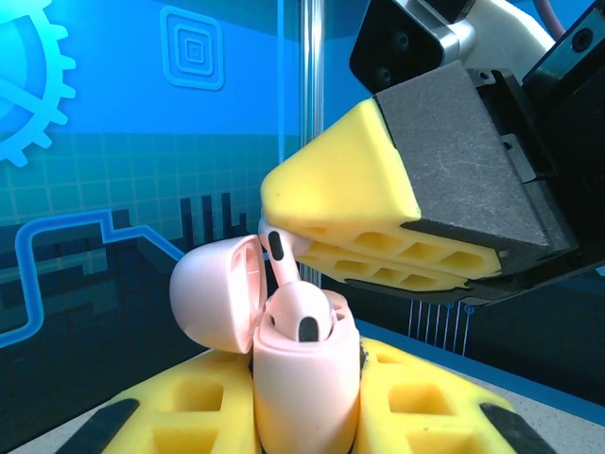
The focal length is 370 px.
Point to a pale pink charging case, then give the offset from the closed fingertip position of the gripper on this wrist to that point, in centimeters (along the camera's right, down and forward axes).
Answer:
[302,378], offset (-0.1, -1.0, -3.5)

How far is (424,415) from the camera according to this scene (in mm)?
61

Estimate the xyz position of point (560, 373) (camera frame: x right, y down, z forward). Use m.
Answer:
(0.423, 0.240, 0.597)

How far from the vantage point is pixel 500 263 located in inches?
3.58

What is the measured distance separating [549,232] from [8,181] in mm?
547

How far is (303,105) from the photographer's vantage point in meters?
0.801

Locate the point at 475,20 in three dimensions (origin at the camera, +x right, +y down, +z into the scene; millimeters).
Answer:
(63, -76, 134)

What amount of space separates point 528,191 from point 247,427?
3.37 inches

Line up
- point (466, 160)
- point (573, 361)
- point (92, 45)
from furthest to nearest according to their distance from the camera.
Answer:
1. point (573, 361)
2. point (92, 45)
3. point (466, 160)

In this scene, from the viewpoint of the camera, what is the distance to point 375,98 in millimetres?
92

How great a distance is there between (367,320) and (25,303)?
63.1 cm

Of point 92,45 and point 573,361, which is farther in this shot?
point 573,361

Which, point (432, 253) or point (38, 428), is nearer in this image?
point (432, 253)

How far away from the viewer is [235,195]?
28.00 inches

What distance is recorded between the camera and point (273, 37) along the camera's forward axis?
2.376 ft

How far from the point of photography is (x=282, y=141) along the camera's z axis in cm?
78.5

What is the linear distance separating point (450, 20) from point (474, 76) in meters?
0.042

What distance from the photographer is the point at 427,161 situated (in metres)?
0.086
